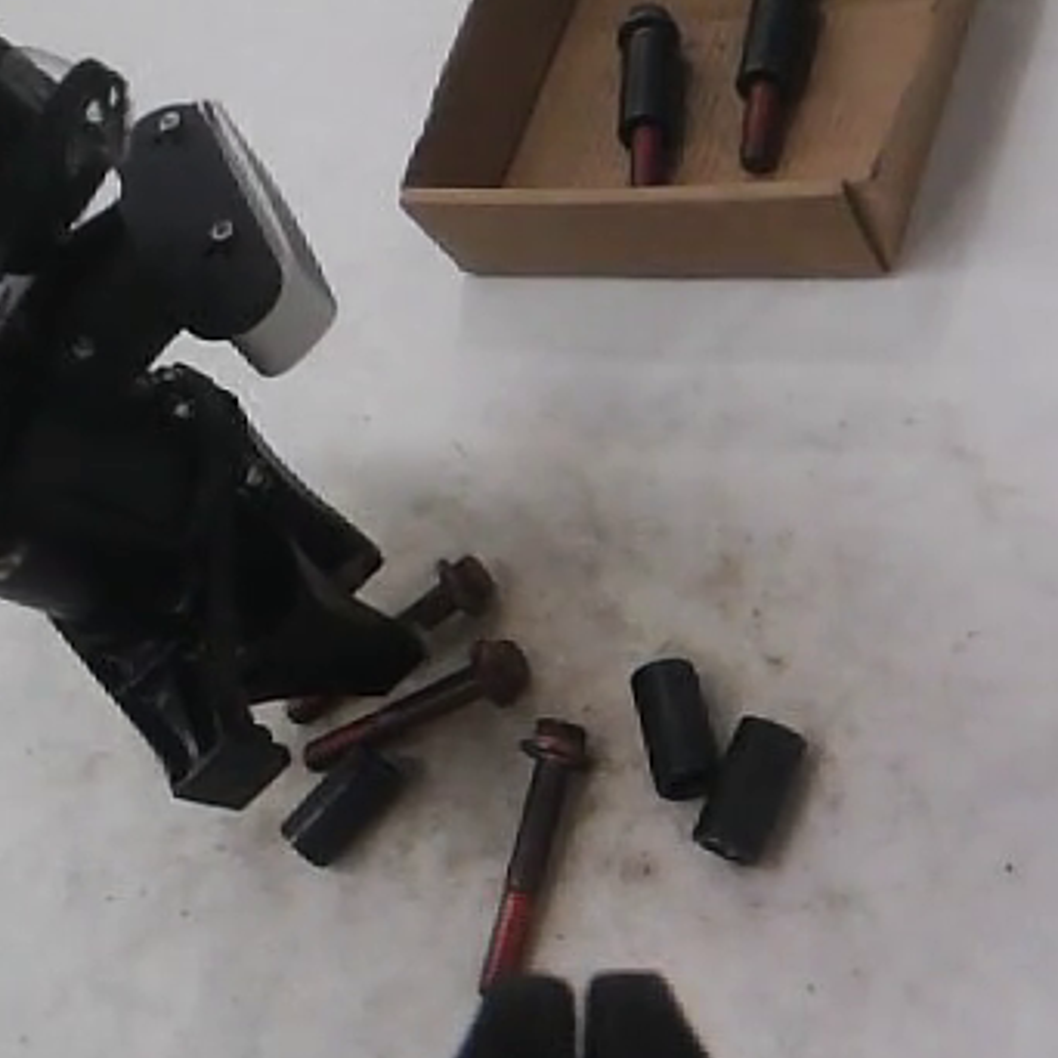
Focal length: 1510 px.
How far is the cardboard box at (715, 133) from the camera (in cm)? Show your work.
Physical size ≈ 16.3 cm
Edge pixels: (422, 133), (935, 133)
Size in pixels = 935 − 422 = 513 px
Distance from the camera = focal length × physical size ÷ size in pixels = 1510 × 16.3 ÷ 513 = 48.0 cm
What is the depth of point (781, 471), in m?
0.42
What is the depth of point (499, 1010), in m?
0.11
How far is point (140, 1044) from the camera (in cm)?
43.7
